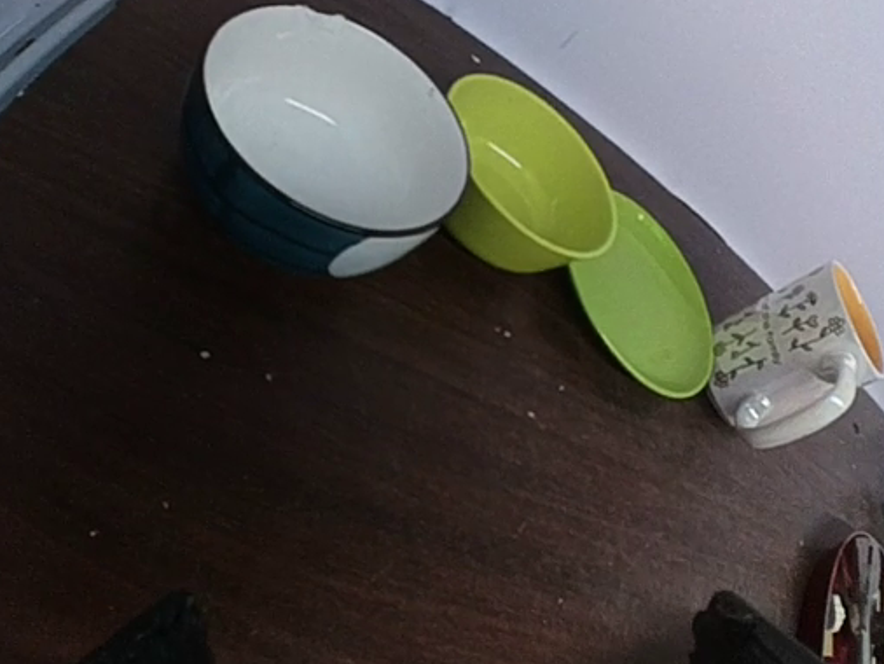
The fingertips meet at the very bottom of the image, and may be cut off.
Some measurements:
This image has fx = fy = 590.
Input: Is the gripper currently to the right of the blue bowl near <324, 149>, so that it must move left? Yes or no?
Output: Yes
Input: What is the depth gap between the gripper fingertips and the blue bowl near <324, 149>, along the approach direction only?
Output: 19.3 centimetres
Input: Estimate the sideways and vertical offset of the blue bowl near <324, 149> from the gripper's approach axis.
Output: Left by 5.7 centimetres, up by 5.7 centimetres
